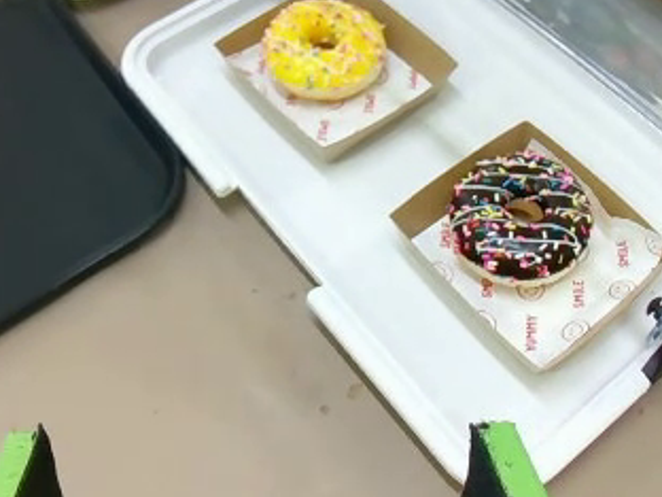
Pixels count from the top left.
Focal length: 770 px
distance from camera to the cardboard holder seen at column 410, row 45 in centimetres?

It's 58.6 cm away.

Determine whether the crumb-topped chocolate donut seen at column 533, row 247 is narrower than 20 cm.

Yes.

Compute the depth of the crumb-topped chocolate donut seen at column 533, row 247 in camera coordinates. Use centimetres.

Around 46.3 cm.

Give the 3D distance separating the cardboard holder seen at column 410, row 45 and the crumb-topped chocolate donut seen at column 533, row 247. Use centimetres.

The distance is about 20.3 cm.

